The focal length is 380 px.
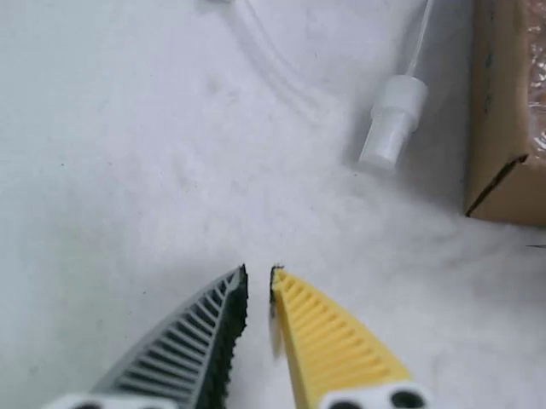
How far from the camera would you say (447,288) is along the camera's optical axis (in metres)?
0.17

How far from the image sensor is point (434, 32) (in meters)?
0.22

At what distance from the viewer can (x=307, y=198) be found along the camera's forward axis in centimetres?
18.7

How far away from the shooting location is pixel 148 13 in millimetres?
244

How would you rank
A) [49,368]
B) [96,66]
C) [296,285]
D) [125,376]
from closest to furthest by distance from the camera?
[125,376], [296,285], [49,368], [96,66]

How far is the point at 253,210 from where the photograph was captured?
0.19m

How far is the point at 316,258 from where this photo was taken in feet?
0.58

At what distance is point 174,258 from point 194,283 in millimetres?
16

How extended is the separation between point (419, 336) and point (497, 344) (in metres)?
0.03

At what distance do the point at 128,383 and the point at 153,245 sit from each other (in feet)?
0.36

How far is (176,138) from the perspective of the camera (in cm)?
20.8

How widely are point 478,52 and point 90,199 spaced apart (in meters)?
0.21

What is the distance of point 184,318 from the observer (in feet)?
0.34

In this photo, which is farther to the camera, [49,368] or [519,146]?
[49,368]

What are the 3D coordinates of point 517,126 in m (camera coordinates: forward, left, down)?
(0.129, -0.081, -0.027)

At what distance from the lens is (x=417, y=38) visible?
0.716 feet

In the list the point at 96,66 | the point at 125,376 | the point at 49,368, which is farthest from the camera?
the point at 96,66

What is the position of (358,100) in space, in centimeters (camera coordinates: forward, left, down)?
(20.6, -4.5, -5.6)

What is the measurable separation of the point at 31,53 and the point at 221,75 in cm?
12.3

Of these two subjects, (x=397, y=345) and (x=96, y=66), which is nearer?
(x=397, y=345)

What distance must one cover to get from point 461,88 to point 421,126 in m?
0.03

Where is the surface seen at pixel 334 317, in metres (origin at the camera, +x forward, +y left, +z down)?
(0.108, -0.017, 0.031)

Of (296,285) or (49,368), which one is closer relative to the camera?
(296,285)
